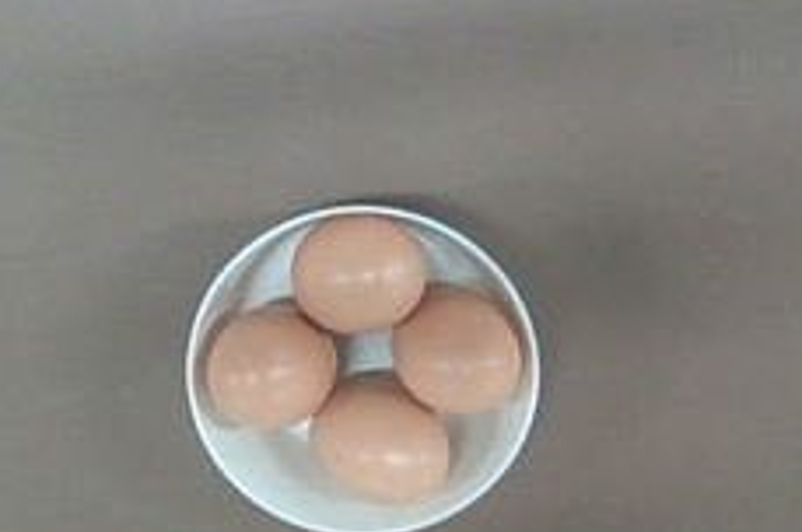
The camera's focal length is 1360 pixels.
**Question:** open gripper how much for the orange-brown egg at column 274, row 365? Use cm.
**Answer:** 4.4 cm

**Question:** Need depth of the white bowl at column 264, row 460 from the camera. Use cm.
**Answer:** 47.5 cm

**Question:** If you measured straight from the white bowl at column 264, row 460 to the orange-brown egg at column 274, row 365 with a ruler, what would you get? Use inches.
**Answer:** 1.6 in

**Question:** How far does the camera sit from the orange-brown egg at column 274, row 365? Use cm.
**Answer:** 45.5 cm

